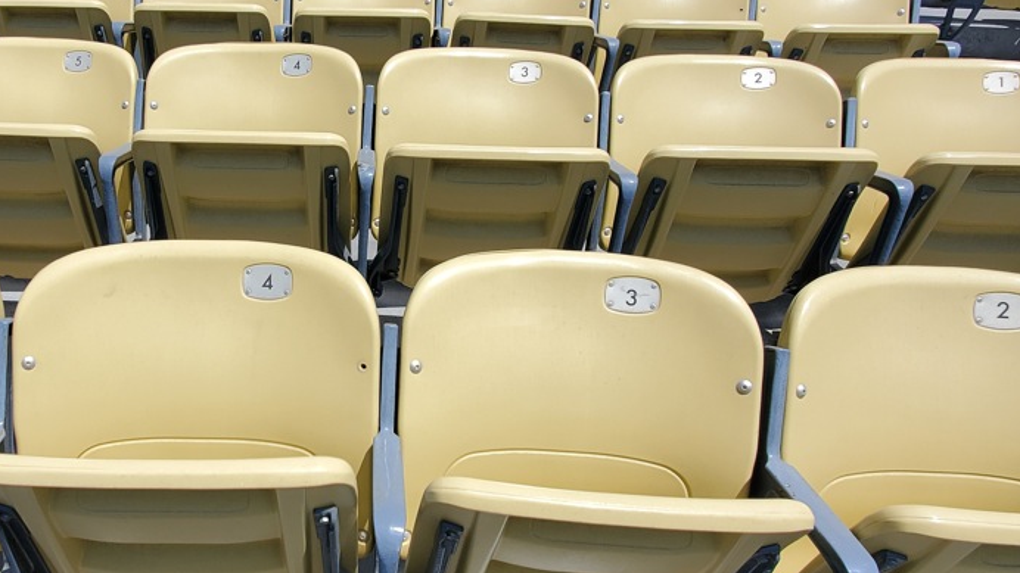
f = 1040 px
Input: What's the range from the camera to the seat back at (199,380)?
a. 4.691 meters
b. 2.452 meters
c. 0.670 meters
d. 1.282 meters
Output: d
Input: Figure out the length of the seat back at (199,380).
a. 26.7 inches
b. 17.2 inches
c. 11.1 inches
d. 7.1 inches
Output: b
